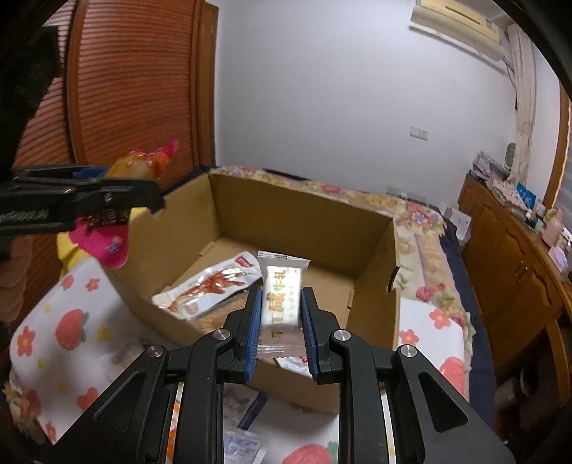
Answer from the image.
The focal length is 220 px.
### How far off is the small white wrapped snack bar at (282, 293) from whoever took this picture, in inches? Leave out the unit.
4.4

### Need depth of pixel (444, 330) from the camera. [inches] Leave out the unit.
9.9

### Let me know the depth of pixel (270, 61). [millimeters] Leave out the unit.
1492

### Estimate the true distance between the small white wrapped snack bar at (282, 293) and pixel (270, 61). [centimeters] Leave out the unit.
209.8

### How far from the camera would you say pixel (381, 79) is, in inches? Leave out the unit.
51.5

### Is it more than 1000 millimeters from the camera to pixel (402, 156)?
Yes.

